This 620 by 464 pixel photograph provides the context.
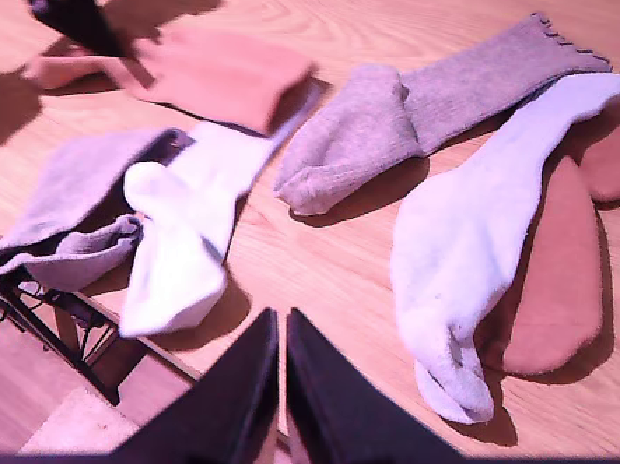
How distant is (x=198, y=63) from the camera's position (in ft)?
1.66

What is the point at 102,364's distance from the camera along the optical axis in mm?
1198

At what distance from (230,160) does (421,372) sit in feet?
0.66

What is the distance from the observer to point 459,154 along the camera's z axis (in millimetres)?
394

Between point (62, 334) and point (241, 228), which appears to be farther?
point (62, 334)

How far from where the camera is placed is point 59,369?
1.30 metres

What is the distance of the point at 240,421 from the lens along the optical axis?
0.284 feet

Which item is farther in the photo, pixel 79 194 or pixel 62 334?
pixel 62 334

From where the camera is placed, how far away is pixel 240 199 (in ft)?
1.34

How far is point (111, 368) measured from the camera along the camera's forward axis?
121.6cm

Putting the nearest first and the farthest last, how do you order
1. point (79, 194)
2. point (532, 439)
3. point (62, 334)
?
1. point (532, 439)
2. point (79, 194)
3. point (62, 334)

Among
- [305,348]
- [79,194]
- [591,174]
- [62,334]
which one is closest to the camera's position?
[305,348]

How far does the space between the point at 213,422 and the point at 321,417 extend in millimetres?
15

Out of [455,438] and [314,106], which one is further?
[314,106]

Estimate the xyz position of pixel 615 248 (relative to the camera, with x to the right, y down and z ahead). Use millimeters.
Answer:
(158, 8, 342)

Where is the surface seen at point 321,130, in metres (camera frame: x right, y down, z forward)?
(0.007, -0.064, 0.395)

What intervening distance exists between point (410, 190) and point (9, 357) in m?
1.22

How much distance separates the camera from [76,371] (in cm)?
128.9

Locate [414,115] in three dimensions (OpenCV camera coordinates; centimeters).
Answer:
(6.8, -7.6, 41.3)

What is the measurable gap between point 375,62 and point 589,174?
18.0 cm

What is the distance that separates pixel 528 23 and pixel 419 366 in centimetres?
26.7

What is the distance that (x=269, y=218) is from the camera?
39.3 cm

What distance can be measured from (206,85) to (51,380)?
39.70 inches
